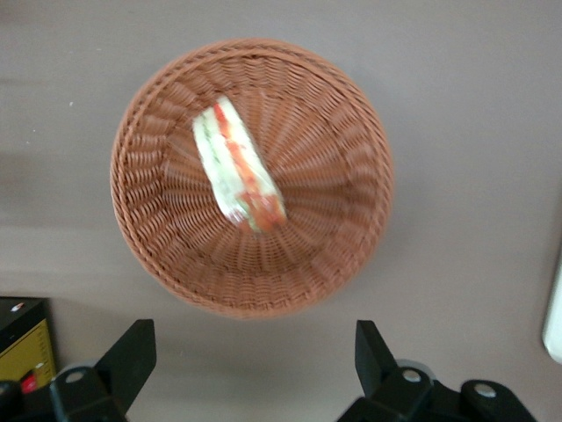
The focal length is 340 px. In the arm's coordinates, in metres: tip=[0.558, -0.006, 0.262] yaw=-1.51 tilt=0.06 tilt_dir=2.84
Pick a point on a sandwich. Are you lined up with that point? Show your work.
Sandwich: at (239, 167)
Going straight down, the gripper lands at: (277, 210)
Offset right in the image ≈ -0.028 m
Offset up in the image ≈ 0.062 m
Image right, in the arm's axes = (cos(yaw), sin(yaw)) = (cos(-1.51), sin(-1.51)) = (0.061, -0.998)
Image up, in the arm's axes = (-sin(yaw), cos(yaw)) = (0.998, 0.061)
Move = offset right × image right + offset up × image up = -0.028 × (0.061, -0.998) + 0.062 × (0.998, 0.061) = (0.060, 0.032) m
New position = tip + move = (0.558, -0.006) + (0.060, 0.032) = (0.618, 0.026) m
Distance to move = √(0.060² + 0.032²) = 0.068 m
Lined up (within 0.02 m)? 0.068 ≥ 0.02, so no
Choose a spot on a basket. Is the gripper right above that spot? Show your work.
Basket: at (347, 220)
Going straight down, the gripper lands at: (277, 210)
Offset right in the image ≈ 0.082 m
Offset up in the image ≈ -0.008 m
Image right, in the arm's axes = (cos(yaw), sin(yaw)) = (cos(-1.51), sin(-1.51)) = (0.061, -0.998)
Image up, in the arm's axes = (-sin(yaw), cos(yaw)) = (0.998, 0.061)
Move = offset right × image right + offset up × image up = 0.082 × (0.061, -0.998) + (-0.008) × (0.998, 0.061) = (-0.003, -0.082) m
New position = tip + move = (0.558, -0.006) + (-0.003, -0.082) = (0.555, -0.088) m
Distance to move = √((-0.003)² + (-0.082)²) = 0.082 m
Lined up (within 0.02 m)? 0.082 ≥ 0.02, so no
